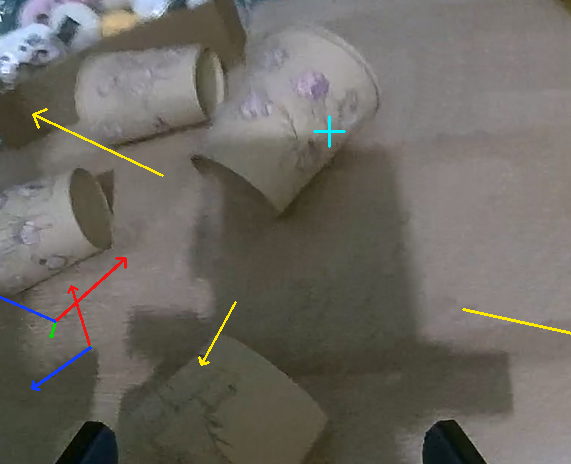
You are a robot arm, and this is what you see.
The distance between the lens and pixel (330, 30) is thirty-three centimetres.
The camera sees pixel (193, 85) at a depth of twenty-seven centimetres.
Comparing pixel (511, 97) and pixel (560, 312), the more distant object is pixel (511, 97).
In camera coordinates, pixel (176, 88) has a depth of twenty-seven centimetres.
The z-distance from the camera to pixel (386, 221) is twenty-two centimetres.
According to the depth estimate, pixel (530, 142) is twenty-one centimetres from the camera.
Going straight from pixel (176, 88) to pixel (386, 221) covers fifteen centimetres.
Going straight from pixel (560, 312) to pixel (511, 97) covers thirteen centimetres.
